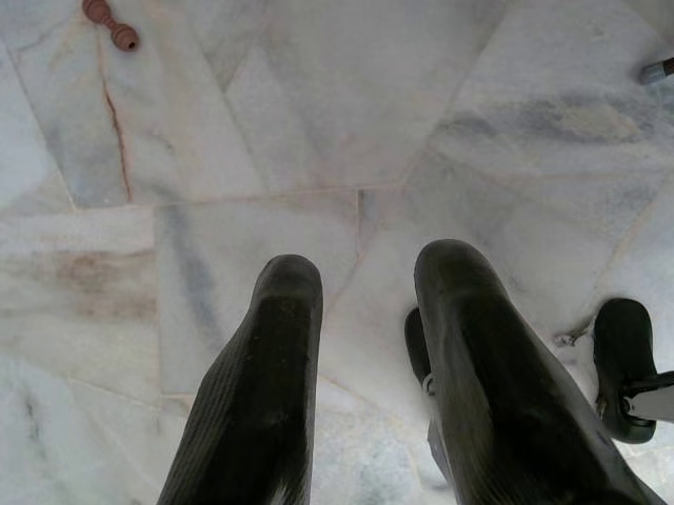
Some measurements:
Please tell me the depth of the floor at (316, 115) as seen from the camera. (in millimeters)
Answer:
658 mm
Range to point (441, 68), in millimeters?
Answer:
637 mm
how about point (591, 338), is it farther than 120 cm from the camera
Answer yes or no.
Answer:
No
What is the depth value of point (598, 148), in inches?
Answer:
23.9 in
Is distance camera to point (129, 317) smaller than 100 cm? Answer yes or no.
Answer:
Yes
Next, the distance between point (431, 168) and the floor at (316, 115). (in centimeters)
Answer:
19.3 cm
